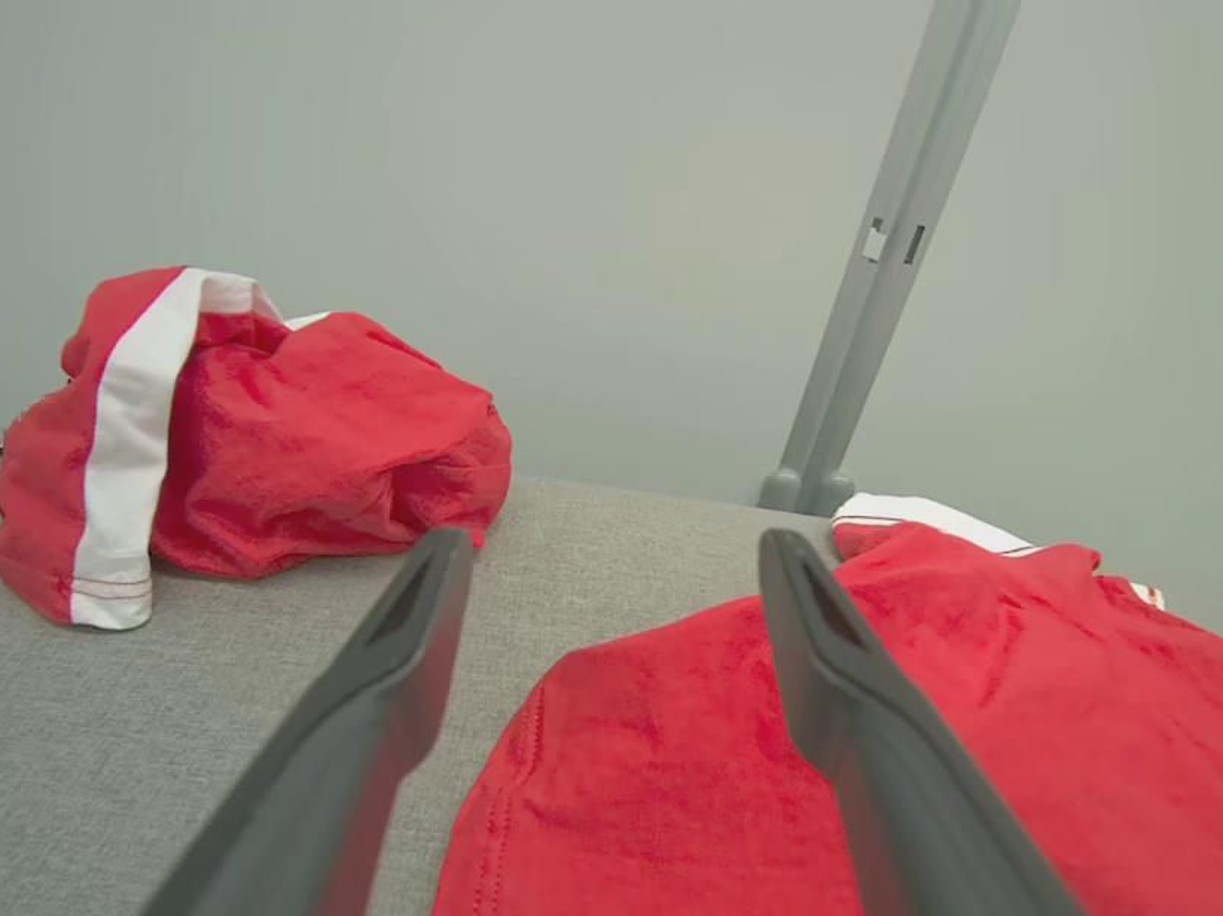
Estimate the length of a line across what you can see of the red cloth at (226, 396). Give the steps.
Physical span ≈ 12.2 cm
Opposite edges: (197, 270), (268, 572)
Span in pixels = √((268 - 197)² + (572 - 270)²) = 310 px
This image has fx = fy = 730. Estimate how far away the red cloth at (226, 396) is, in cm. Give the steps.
Depth = focal length × physical span / span in pixels = 730 × 12.2 / 310 = 28.7 cm
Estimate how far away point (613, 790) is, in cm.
22.5
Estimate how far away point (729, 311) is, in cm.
68.8
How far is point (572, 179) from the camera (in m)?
0.607
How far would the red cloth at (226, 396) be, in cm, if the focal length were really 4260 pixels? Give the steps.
Depth = focal length × physical span / span in pixels = 4260 × 12.2 / 310 = 167.7 cm
